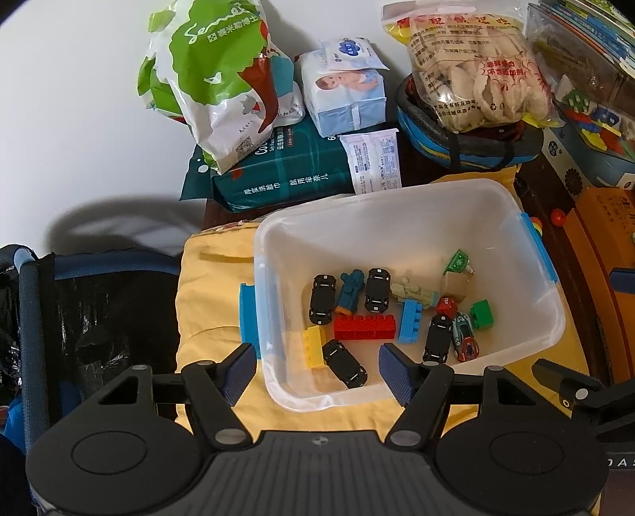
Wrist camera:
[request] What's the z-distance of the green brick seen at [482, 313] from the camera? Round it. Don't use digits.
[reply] thirteen inches
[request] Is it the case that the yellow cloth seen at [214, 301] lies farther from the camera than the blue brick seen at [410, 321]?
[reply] yep
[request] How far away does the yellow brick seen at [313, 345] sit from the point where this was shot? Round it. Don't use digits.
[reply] fourteen inches
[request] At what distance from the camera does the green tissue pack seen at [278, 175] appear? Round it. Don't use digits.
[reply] seventeen inches
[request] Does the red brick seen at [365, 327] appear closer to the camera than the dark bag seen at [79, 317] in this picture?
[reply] yep
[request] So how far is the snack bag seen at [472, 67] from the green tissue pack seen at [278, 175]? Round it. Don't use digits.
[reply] fourteen inches
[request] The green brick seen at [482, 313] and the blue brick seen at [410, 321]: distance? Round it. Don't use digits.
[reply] four inches
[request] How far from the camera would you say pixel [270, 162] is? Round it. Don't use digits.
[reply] sixteen inches
